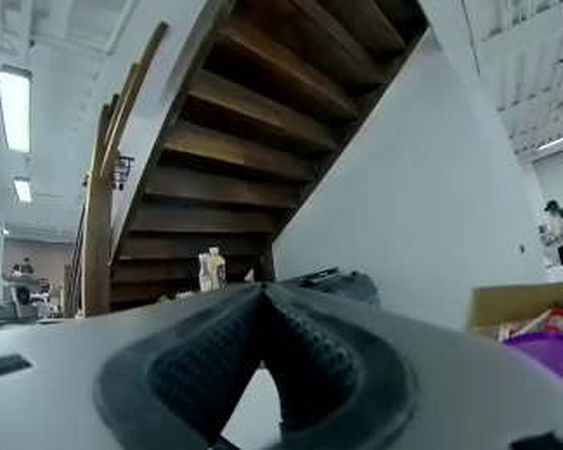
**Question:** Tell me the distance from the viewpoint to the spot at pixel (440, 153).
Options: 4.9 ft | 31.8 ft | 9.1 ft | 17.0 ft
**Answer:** 4.9 ft

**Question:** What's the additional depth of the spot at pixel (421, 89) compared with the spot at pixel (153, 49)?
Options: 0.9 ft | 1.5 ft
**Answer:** 1.5 ft

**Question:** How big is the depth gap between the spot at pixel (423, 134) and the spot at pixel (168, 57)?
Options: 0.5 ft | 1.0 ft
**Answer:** 1.0 ft

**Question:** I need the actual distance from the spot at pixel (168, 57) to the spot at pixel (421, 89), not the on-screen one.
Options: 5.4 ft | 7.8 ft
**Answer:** 5.4 ft

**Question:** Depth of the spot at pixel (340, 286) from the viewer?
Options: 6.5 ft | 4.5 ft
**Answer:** 4.5 ft

